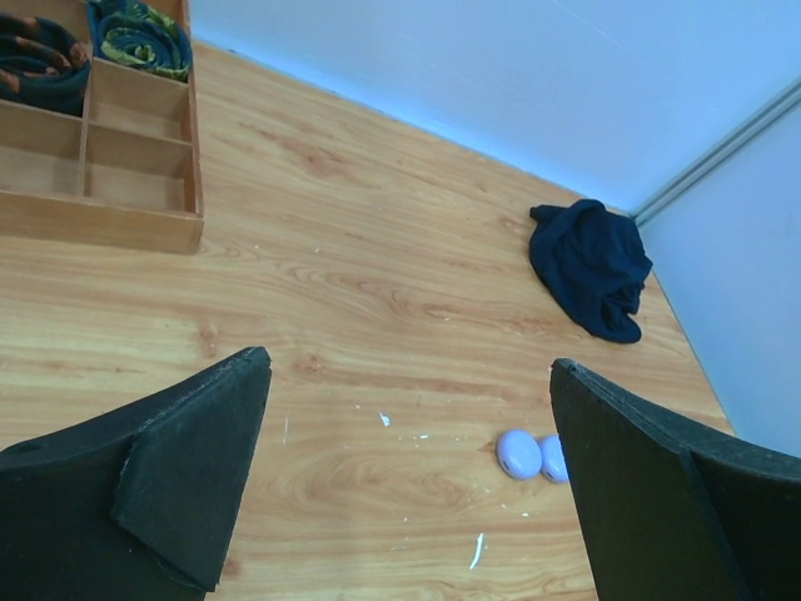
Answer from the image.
1. State the lateral offset of the wooden compartment tray @ (109,175) with respect to the gripper tips. Roughly is fine.
271 millimeters to the left, more or less.
2. For the lilac puck @ (518,451), what's the left/right correction for the gripper? Roughly is fine.
From here, 107 millimeters to the right.
3. How far is the wooden compartment tray @ (109,175) beyond where the jaws currently end, along the gripper axis? Roughly is fine.
Approx. 276 millimeters.
4. Forward gap along the approach axis between gripper tips and the lilac puck @ (518,451)? Roughly is fine.
118 millimeters forward.
